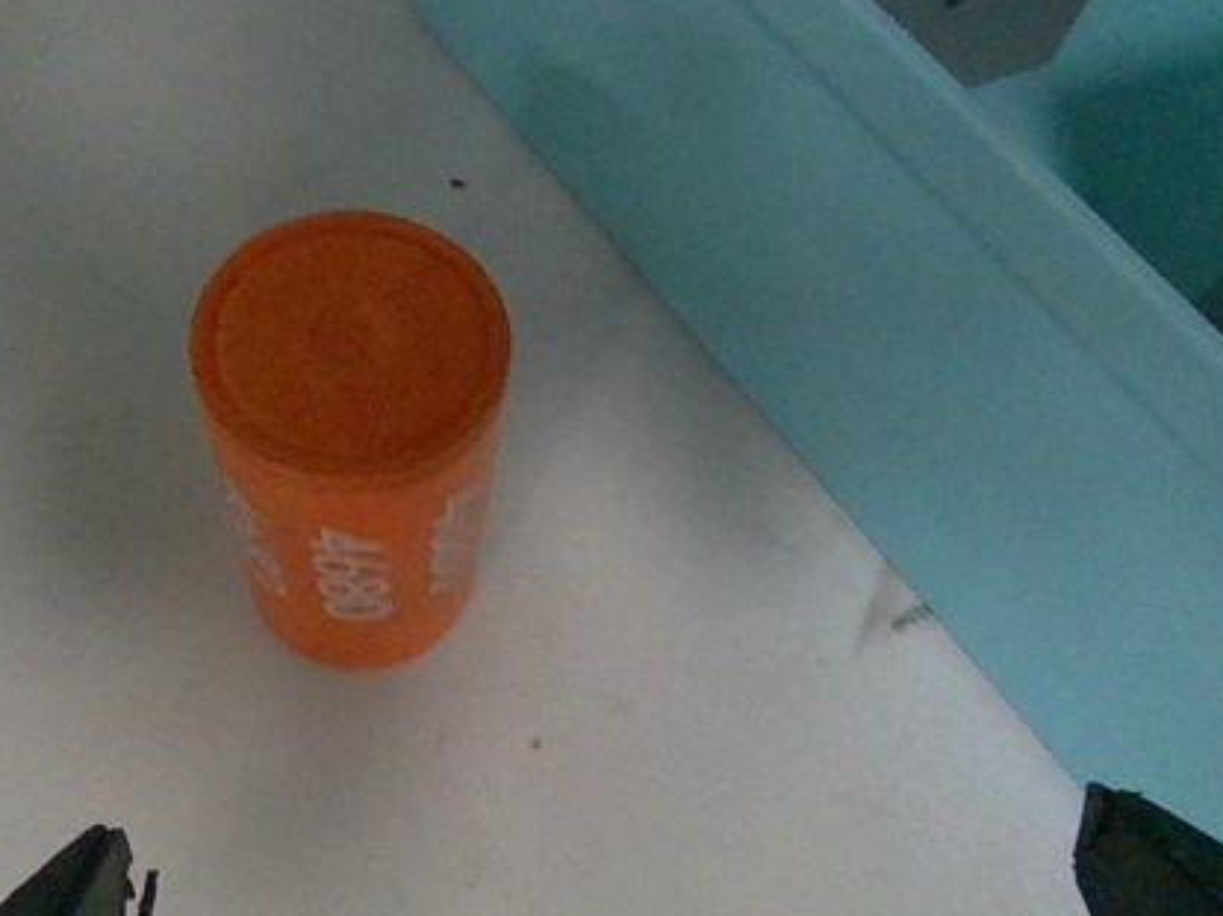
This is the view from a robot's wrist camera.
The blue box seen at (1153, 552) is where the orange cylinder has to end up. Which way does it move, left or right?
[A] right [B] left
[A]
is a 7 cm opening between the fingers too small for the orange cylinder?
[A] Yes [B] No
[B]
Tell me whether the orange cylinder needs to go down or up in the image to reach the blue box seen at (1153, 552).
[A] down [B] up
[A]
